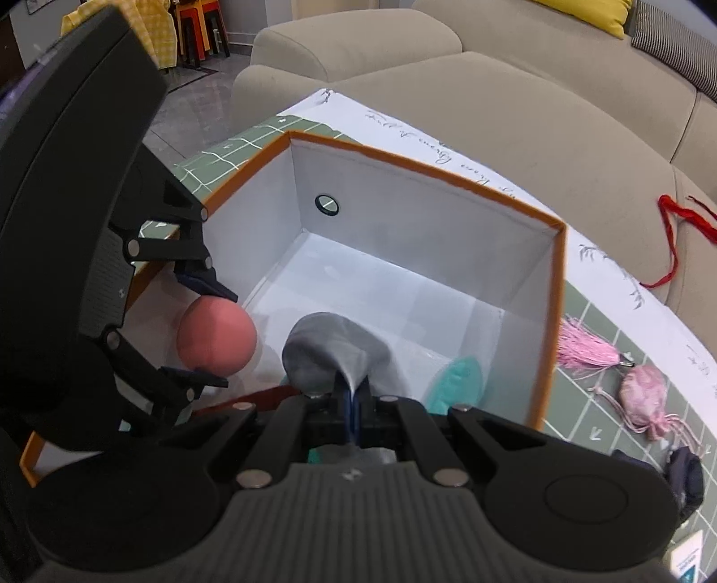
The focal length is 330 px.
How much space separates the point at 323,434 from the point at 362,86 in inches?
25.66

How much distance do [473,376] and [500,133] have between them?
0.435 metres

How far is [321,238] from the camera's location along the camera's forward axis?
1.053ft

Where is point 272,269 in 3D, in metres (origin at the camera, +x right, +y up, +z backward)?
(-0.074, 0.030, -0.303)

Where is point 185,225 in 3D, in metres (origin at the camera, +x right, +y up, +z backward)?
(-0.089, 0.041, -0.160)

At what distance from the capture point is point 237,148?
1.398ft

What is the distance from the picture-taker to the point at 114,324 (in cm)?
10.5

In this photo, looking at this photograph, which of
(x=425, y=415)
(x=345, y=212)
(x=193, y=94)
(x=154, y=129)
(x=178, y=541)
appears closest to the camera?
(x=178, y=541)

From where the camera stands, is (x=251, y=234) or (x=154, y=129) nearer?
(x=251, y=234)

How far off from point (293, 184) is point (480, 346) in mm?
209

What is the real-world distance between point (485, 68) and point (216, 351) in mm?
905

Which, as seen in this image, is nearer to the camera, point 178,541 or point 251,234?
point 178,541

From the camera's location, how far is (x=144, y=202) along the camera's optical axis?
120 mm

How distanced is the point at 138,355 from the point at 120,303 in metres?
0.024

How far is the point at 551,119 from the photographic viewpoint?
0.517m

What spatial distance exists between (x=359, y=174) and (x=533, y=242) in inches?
5.35

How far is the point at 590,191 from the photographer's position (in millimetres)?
402

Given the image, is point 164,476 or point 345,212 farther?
point 345,212

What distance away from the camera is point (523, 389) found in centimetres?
16.0

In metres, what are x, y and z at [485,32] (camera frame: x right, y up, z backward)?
(0.419, 0.856, -0.742)

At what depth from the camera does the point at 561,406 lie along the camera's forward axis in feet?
0.774

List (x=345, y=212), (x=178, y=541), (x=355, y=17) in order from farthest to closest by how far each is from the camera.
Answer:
(x=355, y=17), (x=345, y=212), (x=178, y=541)

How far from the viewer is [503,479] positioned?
0.053 m
